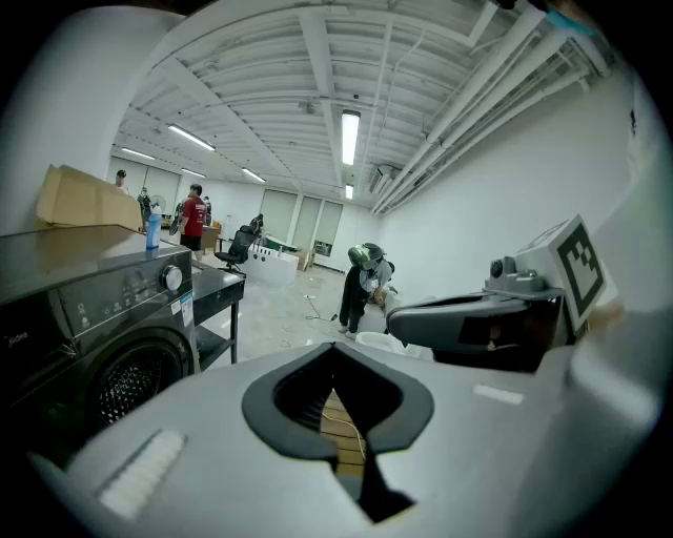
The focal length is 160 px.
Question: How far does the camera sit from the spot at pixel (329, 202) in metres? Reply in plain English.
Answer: From where the picture was taken, the spot at pixel (329, 202) is about 4.5 m away.

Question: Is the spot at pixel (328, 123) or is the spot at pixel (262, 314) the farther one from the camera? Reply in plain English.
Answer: Comparing the spot at pixel (262, 314) and the spot at pixel (328, 123), the more distant object is the spot at pixel (262, 314).

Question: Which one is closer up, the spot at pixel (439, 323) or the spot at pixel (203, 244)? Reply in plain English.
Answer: Out of the spot at pixel (439, 323) and the spot at pixel (203, 244), closest to the camera is the spot at pixel (439, 323).

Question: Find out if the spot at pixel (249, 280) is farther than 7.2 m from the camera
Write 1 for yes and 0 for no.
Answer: 0

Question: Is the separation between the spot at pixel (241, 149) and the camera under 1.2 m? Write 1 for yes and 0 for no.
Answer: 0

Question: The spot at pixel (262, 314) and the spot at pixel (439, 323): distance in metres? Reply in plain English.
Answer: The spot at pixel (262, 314) and the spot at pixel (439, 323) sit about 2.4 m from each other.

